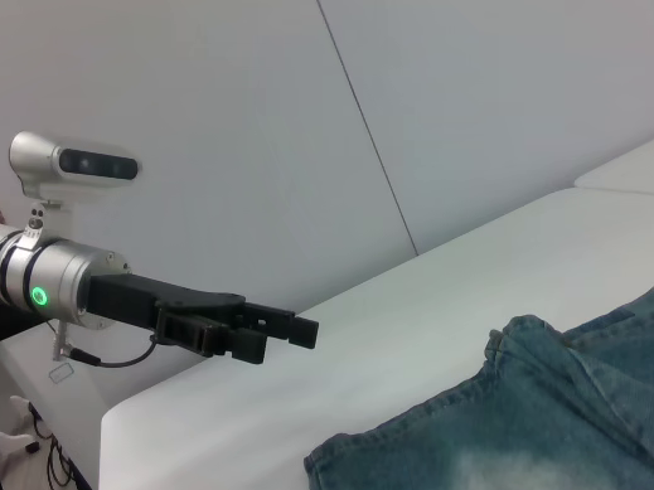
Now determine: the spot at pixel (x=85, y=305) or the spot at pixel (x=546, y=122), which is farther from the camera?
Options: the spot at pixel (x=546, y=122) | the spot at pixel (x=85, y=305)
the spot at pixel (x=546, y=122)
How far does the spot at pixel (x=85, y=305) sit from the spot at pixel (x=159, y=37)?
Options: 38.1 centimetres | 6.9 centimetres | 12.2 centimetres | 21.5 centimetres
38.1 centimetres
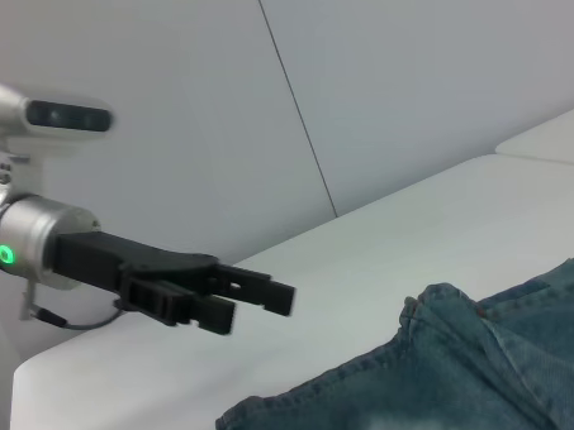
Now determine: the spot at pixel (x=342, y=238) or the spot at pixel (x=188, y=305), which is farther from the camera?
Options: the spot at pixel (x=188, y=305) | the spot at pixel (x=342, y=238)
the spot at pixel (x=342, y=238)
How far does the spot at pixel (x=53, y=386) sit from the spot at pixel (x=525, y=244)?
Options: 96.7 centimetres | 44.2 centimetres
44.2 centimetres
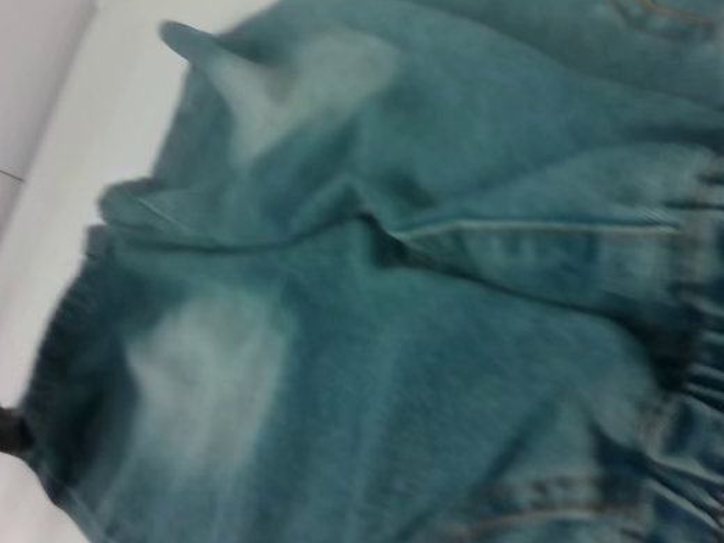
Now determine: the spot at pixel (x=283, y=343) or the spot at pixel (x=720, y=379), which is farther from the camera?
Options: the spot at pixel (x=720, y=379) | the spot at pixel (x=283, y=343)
the spot at pixel (x=283, y=343)
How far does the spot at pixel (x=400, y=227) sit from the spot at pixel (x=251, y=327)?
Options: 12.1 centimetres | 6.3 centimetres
12.1 centimetres
